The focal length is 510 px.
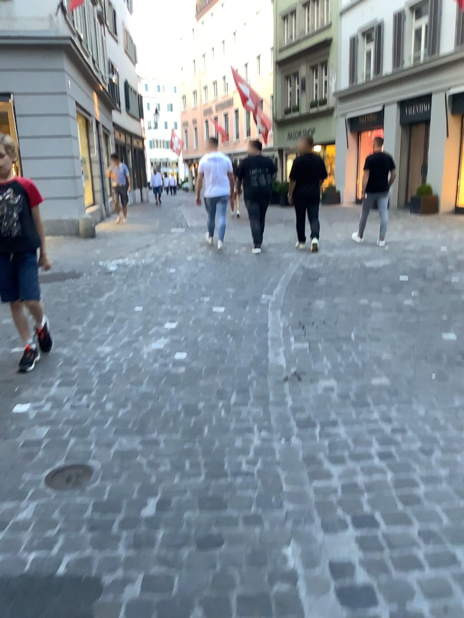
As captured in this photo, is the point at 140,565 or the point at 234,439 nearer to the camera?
the point at 140,565

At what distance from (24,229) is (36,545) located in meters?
2.00

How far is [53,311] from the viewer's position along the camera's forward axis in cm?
463

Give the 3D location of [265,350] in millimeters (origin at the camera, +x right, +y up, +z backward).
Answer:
(250, -343, -3676)

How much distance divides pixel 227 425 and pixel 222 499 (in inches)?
24.6

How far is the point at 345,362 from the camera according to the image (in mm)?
3363

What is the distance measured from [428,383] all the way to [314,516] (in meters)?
1.39

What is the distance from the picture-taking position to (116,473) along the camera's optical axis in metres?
2.10

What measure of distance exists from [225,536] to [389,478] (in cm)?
73

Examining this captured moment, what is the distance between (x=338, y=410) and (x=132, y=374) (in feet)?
4.20

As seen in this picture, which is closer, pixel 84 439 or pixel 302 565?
pixel 302 565

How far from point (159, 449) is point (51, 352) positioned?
5.29 feet

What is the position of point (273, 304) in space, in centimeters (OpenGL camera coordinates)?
(41, -2, -493)

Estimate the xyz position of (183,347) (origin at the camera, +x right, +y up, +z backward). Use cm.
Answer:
(-34, -33, -370)

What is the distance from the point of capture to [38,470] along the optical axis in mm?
2135

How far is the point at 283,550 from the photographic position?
5.50 feet

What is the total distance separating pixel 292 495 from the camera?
6.46ft

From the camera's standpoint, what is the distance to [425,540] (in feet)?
5.55

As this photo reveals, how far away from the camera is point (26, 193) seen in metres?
3.13

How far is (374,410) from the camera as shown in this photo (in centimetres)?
264
